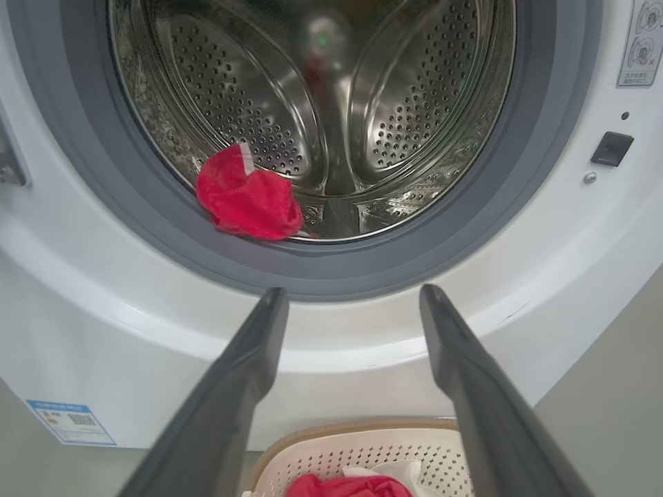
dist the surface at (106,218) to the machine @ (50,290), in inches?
Around 3.4 inches.

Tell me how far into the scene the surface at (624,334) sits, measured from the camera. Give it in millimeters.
Around 718 millimeters.

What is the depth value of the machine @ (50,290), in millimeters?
Around 281 millimeters.

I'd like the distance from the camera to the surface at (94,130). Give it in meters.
Around 0.219 meters.

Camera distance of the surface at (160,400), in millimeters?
Around 388 millimeters.

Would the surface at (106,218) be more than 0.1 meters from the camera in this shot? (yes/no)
Yes.

